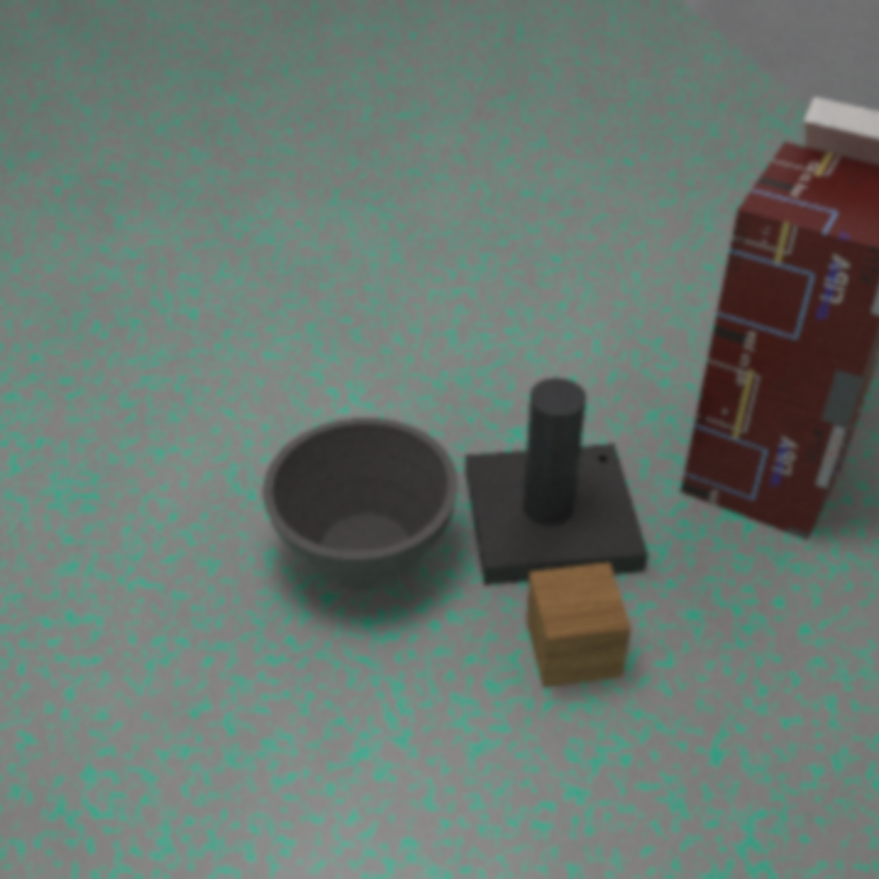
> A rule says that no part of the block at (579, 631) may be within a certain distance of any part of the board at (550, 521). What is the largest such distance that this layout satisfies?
2.0 cm
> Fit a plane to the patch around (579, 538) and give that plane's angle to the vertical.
90 deg
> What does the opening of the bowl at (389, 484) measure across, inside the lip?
7.7 cm
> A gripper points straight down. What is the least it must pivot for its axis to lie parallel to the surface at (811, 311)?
0 deg
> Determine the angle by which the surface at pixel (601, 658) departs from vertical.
0 deg
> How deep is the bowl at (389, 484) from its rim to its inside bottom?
4.2 cm
